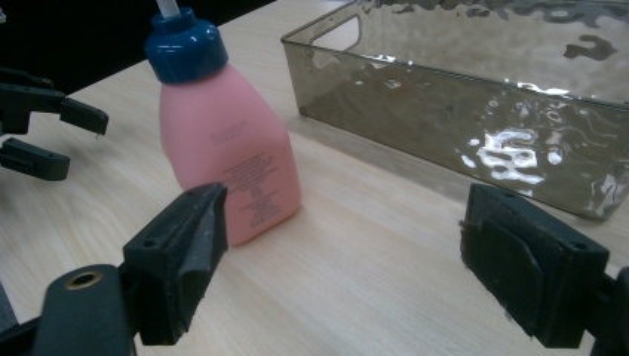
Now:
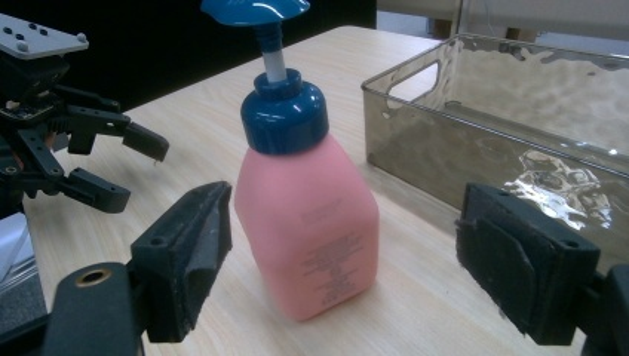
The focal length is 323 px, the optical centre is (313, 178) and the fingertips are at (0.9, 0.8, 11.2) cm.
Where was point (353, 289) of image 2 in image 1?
[279, 212]
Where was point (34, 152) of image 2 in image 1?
out of view
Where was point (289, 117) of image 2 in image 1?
[186, 46]
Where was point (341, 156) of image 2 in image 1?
[243, 83]
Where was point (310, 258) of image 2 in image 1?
[228, 178]
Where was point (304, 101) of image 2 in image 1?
[200, 33]
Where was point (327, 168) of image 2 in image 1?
[229, 93]
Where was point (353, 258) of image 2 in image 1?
[271, 179]
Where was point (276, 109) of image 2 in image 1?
[174, 40]
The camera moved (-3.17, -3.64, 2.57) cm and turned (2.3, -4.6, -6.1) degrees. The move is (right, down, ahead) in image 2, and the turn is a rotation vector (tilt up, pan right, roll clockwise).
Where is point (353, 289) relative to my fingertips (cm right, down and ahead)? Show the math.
Same point in image 1: (279, 212)
Lens distortion: small
Without the rotation = (279, 212) rotated by (-2.3, 4.6, 6.1) degrees = (301, 222)
Disparity in y = 222 - 289 = -67 px
Pixels from centre = 222 - 178 = 44 px
Depth = (focal length · move down - pixels from centre · move ahead) / disparity = (323 · (-3.64) - 44 · 2.57) / (-67) = (-1175.72 - 113.08) / (-67) = -1288.8 / (-67) = 19.2 cm
Right of the camera = (x - centre x) · depth / focal length = (353 - 313) · 19.2 / 323 = 2.4 cm
Down from the camera = (y - centre y) · depth / focal length = (289 - 178) · 19.2 / 323 = 6.6 cm
Offset = (right, down, depth) - fingertips = (2.4, 6.6, 19.2) - (0.9, 0.8, 11.2) = (1.5, 5.8, 8.0) cm
Between the fingers? no
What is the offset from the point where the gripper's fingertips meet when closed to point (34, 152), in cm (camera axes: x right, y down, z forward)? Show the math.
Same point in image 1: out of view, so can't triangulate
Estimated depth ≈ 22.4 cm
Right of the camera ≈ -19.5 cm
Down from the camera ≈ -1.9 cm
Offset = (right, down, depth) - fingertips = (-19.5, -1.9, 22.4) - (0.9, 0.8, 11.2) = (-20.4, -2.7, 11.2) cm
Between the fingers? no
